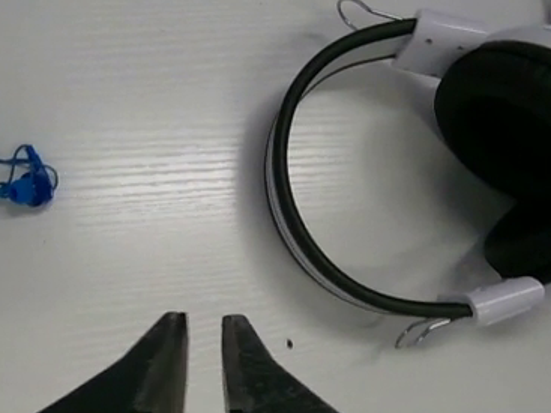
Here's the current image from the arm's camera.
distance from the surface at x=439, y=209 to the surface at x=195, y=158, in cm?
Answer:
14.4 centimetres
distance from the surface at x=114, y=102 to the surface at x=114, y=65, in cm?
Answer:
2.0 centimetres
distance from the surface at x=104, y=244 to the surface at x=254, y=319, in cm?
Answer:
8.4 centimetres
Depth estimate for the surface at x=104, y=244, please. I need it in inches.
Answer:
10.9 inches
